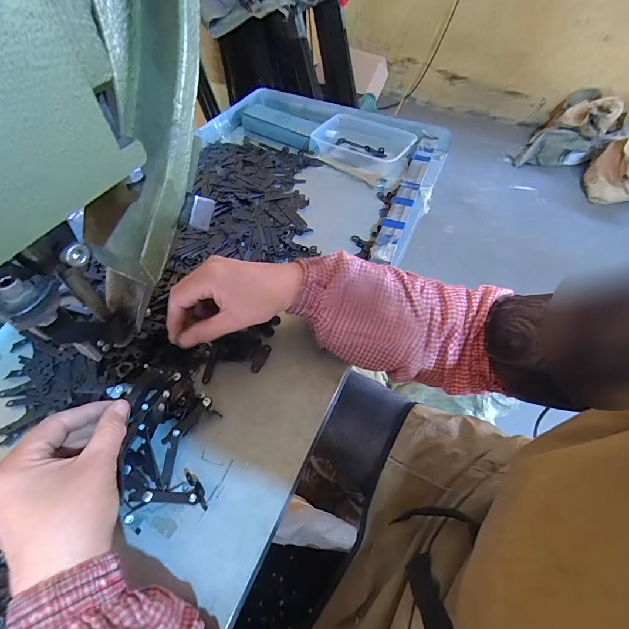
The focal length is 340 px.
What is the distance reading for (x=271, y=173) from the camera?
22.48 inches

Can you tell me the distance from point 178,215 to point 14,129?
9.2 centimetres

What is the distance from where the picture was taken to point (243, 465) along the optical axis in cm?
30.7

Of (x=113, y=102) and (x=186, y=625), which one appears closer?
(x=113, y=102)

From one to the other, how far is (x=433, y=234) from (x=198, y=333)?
62.53 inches

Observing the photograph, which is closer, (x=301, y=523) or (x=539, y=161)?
(x=301, y=523)

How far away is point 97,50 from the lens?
14.0 centimetres

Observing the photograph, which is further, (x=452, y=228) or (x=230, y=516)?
(x=452, y=228)

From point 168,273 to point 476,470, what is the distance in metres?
0.47

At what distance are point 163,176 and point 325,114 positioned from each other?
1.953 feet

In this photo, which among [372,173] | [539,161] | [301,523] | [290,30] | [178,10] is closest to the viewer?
[178,10]

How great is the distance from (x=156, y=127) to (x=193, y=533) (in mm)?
293

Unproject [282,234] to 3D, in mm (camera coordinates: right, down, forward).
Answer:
(-45, -111, 476)

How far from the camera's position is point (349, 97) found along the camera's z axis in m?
1.65

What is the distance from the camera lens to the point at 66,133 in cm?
13.9

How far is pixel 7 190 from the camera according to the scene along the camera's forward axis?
0.416 feet

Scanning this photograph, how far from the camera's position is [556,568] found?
0.20m

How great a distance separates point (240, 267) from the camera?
0.32m

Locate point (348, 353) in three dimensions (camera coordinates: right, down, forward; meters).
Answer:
(0.036, 0.041, 0.359)

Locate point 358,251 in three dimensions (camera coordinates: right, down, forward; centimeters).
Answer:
(6.1, -8.7, 47.2)

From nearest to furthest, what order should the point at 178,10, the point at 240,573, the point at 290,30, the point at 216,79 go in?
the point at 178,10
the point at 240,573
the point at 290,30
the point at 216,79

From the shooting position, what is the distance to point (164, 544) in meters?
0.27

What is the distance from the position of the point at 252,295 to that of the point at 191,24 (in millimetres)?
195
